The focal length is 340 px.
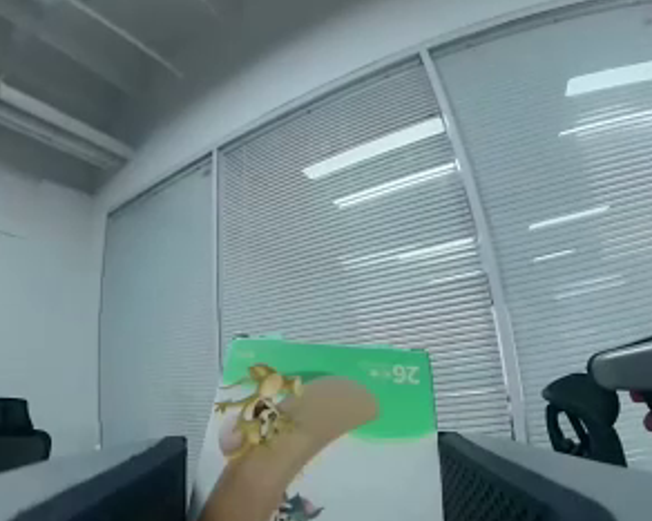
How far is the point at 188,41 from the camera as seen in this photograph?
2157 mm

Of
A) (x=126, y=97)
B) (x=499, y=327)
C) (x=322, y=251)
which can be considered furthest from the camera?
(x=126, y=97)

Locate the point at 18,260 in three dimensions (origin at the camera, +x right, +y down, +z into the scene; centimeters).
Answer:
(-191.3, -2.0, 165.7)

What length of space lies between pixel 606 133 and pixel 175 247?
6.202 ft

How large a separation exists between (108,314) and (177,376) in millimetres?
791

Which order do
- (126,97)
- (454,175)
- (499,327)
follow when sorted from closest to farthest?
(499,327), (454,175), (126,97)

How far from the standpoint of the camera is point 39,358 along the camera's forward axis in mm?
1609

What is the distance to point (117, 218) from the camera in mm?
2043

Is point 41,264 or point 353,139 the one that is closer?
point 353,139

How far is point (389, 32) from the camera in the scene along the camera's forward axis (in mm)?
1342

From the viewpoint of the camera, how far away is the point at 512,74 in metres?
1.060

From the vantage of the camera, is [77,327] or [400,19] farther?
[77,327]

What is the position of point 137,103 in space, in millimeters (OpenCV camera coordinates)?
(-1453, -1233, 2290)

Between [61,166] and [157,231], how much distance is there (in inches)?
45.36

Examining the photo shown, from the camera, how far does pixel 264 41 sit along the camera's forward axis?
5.664 ft

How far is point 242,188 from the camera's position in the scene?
1536 millimetres

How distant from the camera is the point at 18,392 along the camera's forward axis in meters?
1.447

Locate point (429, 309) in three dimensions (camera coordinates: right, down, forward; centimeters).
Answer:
(32.8, 15.3, 103.2)

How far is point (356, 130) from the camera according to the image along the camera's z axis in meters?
1.311

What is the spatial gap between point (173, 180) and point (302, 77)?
0.921m

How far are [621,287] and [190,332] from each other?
5.425 ft

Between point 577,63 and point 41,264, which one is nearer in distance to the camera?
point 577,63

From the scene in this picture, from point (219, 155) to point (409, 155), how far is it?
97.9 cm
